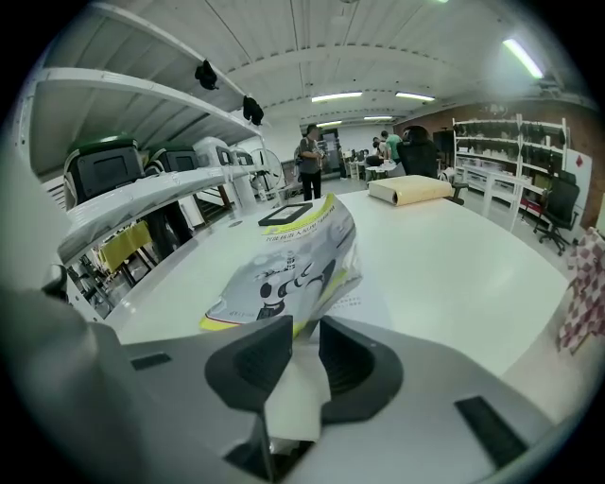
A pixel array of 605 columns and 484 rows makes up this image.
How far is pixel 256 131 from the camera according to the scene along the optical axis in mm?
1278

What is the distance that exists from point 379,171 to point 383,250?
9.024ft

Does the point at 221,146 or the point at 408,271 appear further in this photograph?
the point at 221,146

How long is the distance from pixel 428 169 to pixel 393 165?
5.133ft

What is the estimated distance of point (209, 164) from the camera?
73.3 centimetres

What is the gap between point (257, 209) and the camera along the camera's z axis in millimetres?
1362

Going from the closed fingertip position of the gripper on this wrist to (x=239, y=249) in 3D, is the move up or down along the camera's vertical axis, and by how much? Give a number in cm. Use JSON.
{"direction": "up", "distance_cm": 4.3}

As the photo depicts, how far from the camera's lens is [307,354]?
100mm

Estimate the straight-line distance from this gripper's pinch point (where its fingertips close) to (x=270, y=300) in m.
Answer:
0.053

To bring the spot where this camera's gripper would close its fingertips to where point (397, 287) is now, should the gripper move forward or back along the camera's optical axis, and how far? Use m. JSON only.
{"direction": "forward", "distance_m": 0.028}

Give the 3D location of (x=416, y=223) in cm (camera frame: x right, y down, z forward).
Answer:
(21.4, -4.1, 23.3)

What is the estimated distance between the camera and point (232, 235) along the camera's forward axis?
41.5 cm

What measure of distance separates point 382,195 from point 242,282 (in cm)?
40.9

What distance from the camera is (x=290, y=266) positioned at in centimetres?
19.5

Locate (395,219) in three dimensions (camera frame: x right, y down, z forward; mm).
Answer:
(186, -52, 264)

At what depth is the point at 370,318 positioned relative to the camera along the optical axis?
115 millimetres

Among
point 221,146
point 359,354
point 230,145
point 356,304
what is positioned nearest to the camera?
point 359,354

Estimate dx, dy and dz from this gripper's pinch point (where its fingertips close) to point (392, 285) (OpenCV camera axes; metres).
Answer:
(0.102, -0.009, 0.032)

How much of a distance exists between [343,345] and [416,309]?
8.9 cm

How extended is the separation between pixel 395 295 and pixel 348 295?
49 mm

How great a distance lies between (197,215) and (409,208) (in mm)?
3979

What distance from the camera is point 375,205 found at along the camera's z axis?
35.4 centimetres

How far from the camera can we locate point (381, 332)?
0.232ft

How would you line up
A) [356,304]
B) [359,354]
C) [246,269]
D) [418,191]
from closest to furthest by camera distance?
1. [359,354]
2. [356,304]
3. [246,269]
4. [418,191]

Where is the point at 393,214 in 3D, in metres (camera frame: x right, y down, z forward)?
(0.198, -0.069, 0.287)

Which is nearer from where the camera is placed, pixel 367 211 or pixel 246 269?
pixel 246 269

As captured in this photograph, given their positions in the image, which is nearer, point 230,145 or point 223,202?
point 230,145
